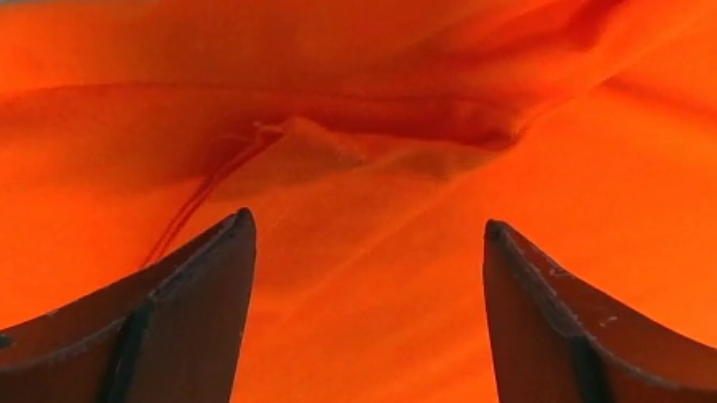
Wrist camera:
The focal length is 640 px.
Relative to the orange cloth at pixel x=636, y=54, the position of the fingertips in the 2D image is lower.
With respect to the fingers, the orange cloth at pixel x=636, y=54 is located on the right.
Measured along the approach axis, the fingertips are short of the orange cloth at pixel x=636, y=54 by 0.05 meters.
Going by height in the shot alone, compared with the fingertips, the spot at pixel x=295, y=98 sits higher.
